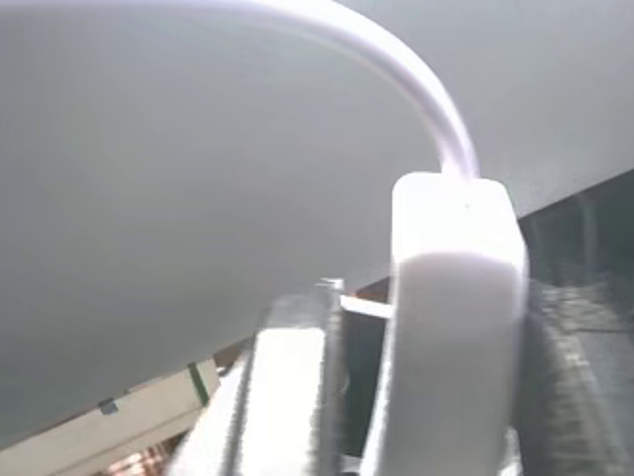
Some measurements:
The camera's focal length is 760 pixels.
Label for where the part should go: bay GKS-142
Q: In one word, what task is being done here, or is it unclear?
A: Unclear
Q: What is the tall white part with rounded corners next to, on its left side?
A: It is next to a silver, metallic-looking part.
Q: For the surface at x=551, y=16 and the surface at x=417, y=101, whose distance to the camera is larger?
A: surface at x=551, y=16
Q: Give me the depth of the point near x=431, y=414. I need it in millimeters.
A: 84
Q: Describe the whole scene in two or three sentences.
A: A plain grey surface fills much of the view, with pale, boxy parts in front of it, some of them washed out by bright light. A curved white cable or tube meets the top of one of these parts. The background is blurred, with a cream-coloured strip and some checked material at the lower left and a dark area on the right.
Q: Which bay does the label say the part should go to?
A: The part should go to bay GKS-142.
